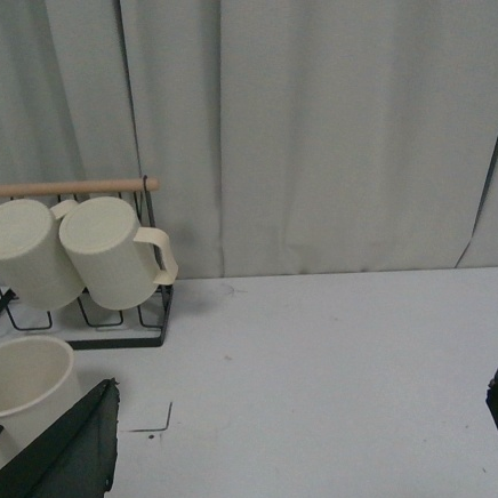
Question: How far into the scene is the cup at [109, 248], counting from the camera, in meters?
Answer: About 0.422 meters.

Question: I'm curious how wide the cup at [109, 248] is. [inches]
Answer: About 3.4 inches.

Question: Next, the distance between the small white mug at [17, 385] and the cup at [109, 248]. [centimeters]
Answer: About 15.0 centimeters.

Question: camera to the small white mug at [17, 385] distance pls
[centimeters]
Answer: About 41.3 centimeters.

